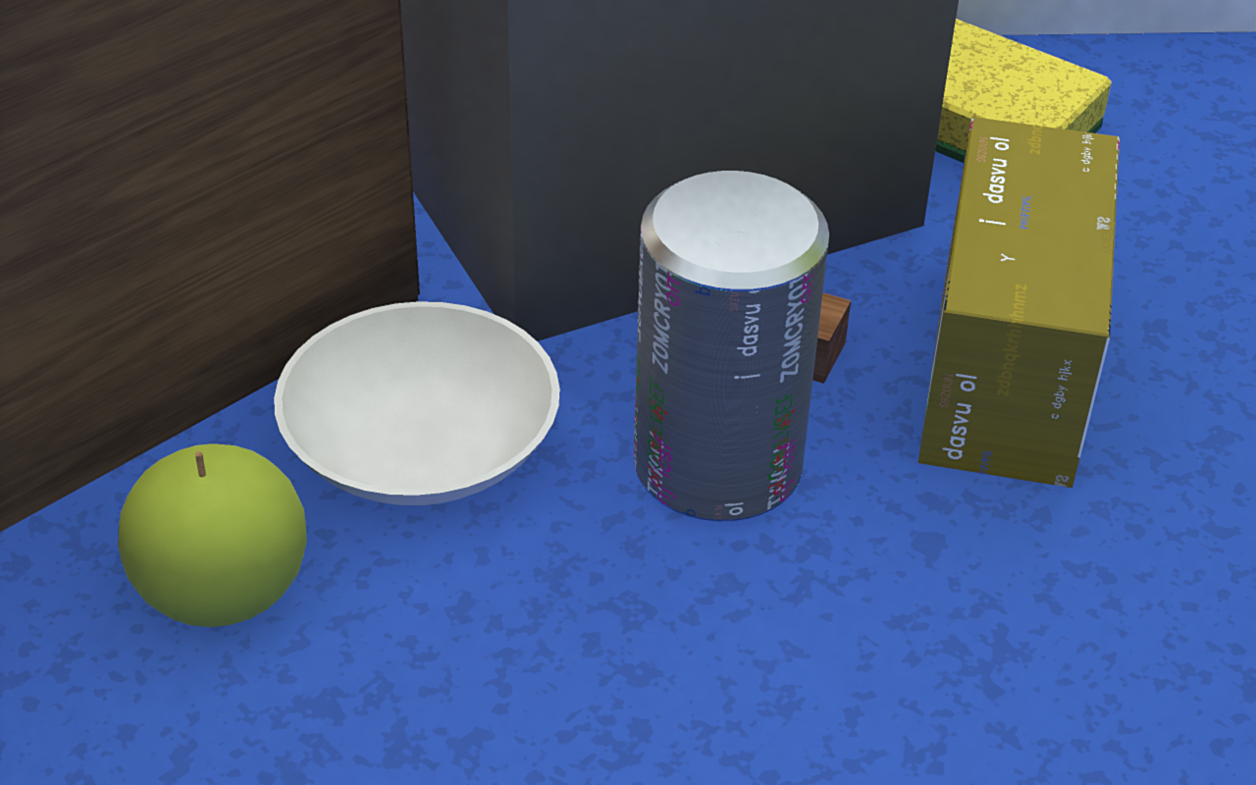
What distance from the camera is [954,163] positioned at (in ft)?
3.021

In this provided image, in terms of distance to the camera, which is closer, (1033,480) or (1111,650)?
(1111,650)

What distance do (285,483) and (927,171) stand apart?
1.088ft

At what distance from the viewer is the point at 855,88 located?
811 millimetres

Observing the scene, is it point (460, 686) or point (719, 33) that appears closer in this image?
point (460, 686)

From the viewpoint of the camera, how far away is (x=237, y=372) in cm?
78.3

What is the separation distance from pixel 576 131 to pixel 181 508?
21.3 centimetres

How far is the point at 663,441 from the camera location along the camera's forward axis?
28.58 inches

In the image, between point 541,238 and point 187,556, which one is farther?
point 541,238

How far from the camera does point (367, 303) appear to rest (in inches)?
32.14

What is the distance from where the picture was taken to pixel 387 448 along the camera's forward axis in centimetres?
76.7

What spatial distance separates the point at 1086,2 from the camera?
0.991 meters

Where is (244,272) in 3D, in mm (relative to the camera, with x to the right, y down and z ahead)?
(-148, -46, 756)

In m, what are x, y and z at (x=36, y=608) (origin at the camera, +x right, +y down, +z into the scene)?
(-0.213, 0.078, 0.709)

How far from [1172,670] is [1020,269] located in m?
0.157

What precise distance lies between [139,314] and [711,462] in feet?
0.719

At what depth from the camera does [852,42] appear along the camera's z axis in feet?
2.606
